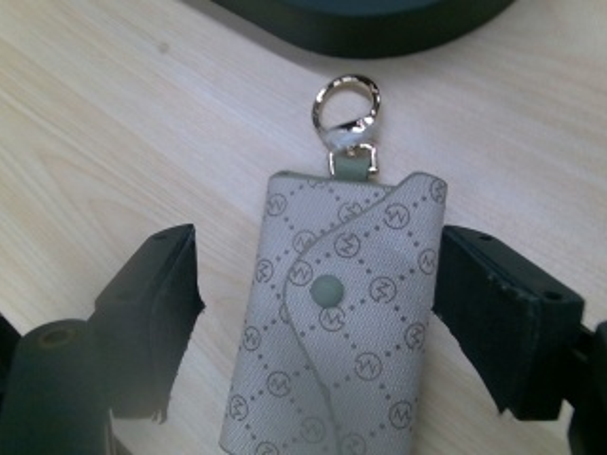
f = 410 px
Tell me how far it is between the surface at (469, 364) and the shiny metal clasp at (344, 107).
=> 110mm
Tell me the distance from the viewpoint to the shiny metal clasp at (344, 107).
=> 173mm
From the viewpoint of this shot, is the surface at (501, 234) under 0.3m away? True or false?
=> true
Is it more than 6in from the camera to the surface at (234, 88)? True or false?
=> true
